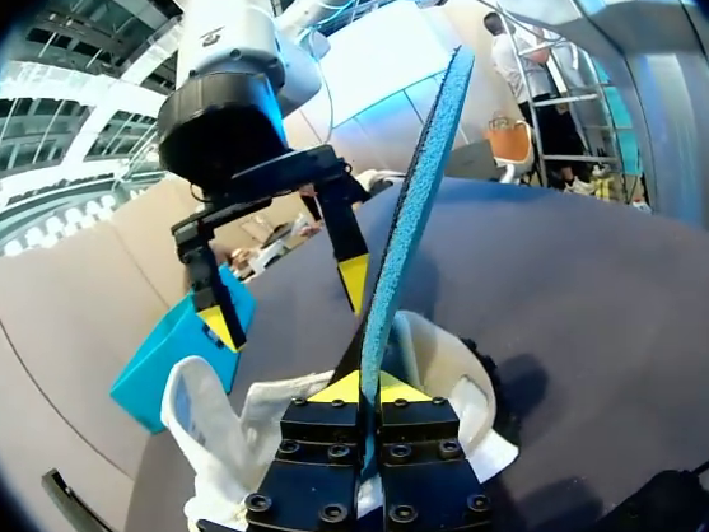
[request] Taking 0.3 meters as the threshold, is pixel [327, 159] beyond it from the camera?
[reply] no
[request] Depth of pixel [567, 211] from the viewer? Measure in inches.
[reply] 11.2 inches
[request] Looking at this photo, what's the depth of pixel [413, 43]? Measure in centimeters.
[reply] 133.1 centimeters
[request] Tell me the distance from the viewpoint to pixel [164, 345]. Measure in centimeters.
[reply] 33.5 centimeters
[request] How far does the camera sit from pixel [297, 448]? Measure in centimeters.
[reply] 6.2 centimeters
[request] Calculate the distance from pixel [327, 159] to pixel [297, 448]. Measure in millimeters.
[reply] 153 millimeters
